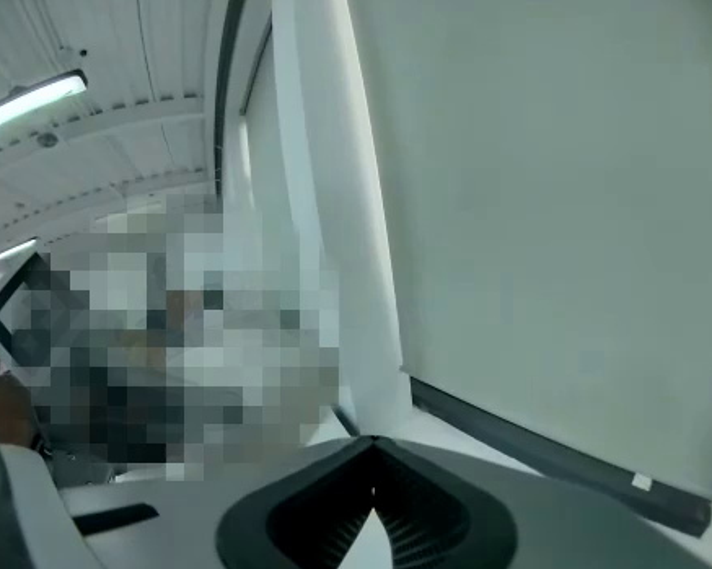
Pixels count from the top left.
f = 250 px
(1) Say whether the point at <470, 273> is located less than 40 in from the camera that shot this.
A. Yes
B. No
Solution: A. Yes
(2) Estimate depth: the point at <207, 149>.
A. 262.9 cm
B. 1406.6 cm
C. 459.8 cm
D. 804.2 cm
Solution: A. 262.9 cm
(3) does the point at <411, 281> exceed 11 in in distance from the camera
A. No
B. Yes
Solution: B. Yes
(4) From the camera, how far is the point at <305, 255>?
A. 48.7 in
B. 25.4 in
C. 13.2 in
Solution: B. 25.4 in
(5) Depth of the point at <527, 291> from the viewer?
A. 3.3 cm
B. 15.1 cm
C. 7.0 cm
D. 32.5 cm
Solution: D. 32.5 cm
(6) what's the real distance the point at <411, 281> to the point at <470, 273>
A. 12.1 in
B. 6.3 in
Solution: B. 6.3 in
